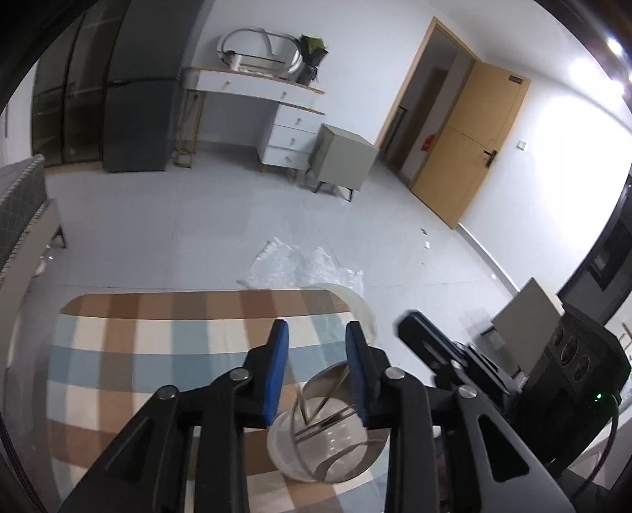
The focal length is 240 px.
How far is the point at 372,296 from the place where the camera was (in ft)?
3.676

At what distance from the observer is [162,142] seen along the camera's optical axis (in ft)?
3.881

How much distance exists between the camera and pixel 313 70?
142.2 cm

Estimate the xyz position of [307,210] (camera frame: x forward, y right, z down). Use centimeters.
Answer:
(152.0, -5.2, -37.7)

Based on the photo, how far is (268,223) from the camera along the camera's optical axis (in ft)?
4.180

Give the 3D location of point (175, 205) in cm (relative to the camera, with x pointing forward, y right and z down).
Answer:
(112.1, -74.4, -34.3)

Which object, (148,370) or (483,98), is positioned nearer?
(148,370)

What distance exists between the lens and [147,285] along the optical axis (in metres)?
0.744

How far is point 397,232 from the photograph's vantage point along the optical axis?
1755 mm

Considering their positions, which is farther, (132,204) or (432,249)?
(432,249)

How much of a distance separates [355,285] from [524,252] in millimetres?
2035

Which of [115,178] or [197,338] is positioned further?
[115,178]

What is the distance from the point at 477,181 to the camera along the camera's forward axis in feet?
6.676

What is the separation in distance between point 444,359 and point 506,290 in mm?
2556

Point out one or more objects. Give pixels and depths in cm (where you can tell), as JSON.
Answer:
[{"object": "white plate", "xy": [362, 312], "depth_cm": 75.0}, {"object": "white cup-like holder", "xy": [284, 442]}, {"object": "checked tablecloth", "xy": [158, 343], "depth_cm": 31.2}]

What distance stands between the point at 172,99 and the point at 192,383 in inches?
60.10

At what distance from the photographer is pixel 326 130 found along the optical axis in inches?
60.82

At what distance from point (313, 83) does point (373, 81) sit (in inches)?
23.26
